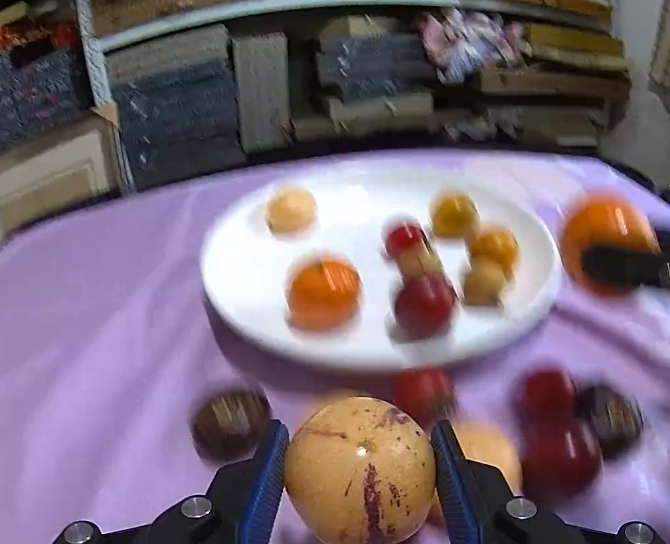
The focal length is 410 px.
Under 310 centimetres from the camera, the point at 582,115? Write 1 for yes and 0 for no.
1

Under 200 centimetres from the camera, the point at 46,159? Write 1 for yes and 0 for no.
1

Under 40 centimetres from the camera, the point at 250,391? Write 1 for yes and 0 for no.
1

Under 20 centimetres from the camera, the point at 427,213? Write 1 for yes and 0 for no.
0

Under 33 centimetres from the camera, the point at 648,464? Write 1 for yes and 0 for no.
1

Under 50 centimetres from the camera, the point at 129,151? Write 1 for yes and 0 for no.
0

